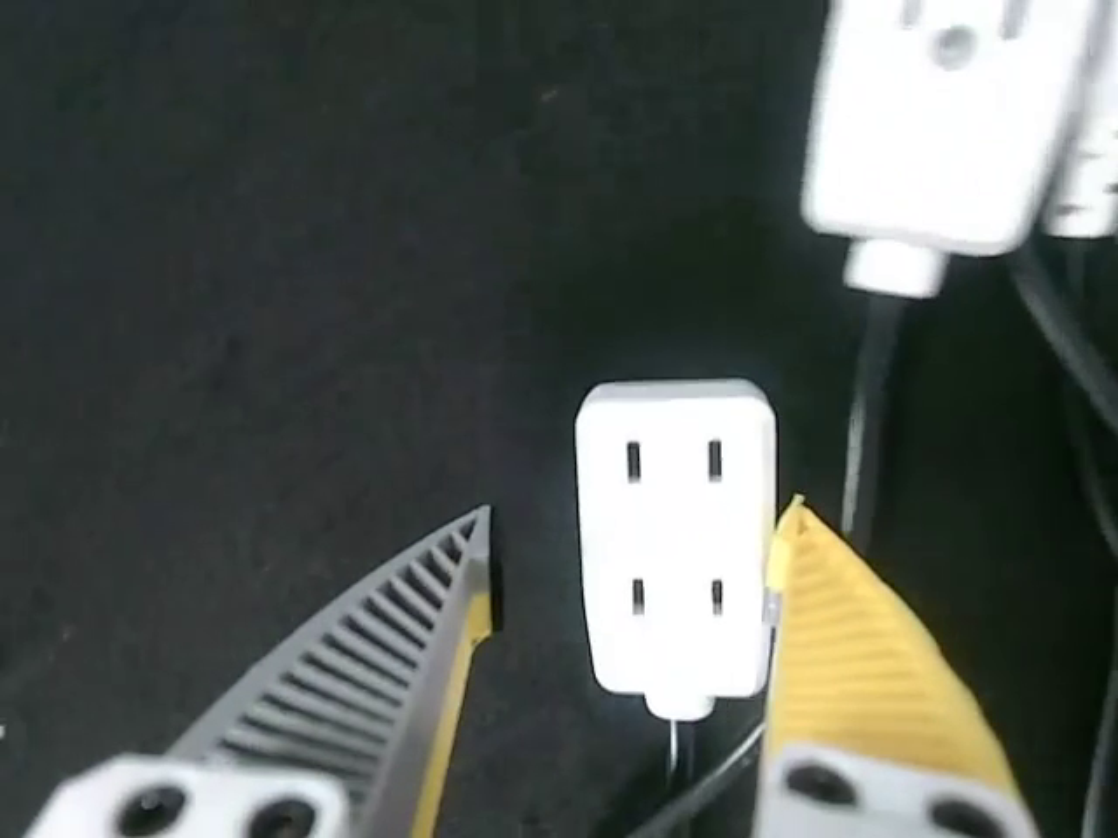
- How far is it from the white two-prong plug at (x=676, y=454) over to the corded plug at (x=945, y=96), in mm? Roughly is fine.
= 59
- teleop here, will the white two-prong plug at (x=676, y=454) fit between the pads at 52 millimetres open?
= yes
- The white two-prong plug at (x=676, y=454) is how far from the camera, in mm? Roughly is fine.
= 112
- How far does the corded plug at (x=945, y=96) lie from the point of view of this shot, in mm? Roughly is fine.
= 104
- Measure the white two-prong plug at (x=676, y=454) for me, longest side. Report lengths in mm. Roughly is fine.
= 52
